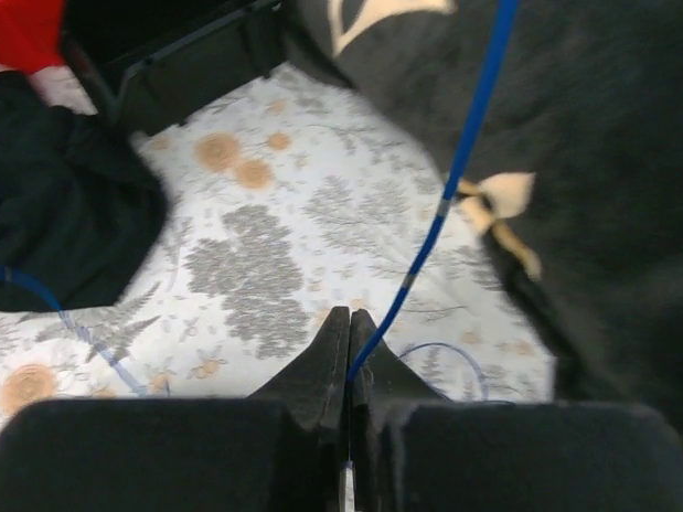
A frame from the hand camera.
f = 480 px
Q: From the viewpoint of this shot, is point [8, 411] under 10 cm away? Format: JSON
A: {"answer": false}
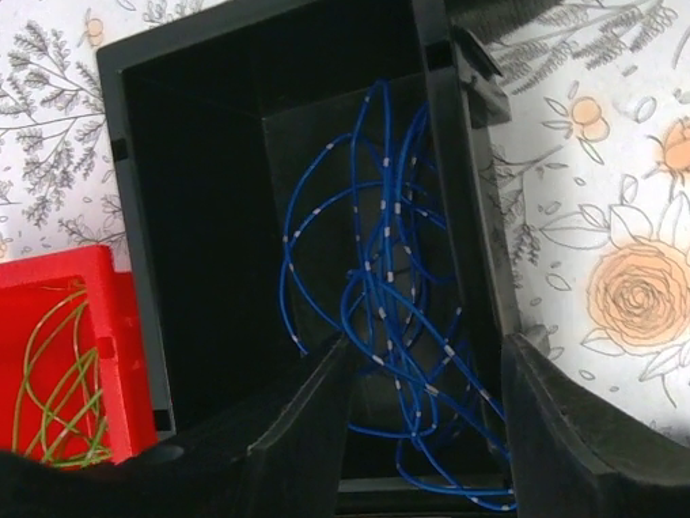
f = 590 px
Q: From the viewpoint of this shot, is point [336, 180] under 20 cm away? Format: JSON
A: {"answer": false}
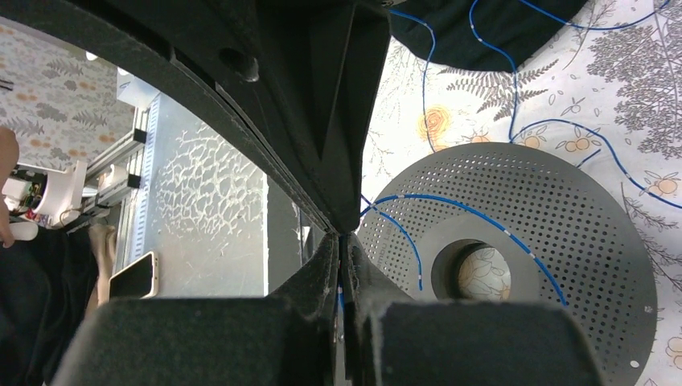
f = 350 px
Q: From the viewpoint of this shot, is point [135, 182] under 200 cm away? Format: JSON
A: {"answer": true}
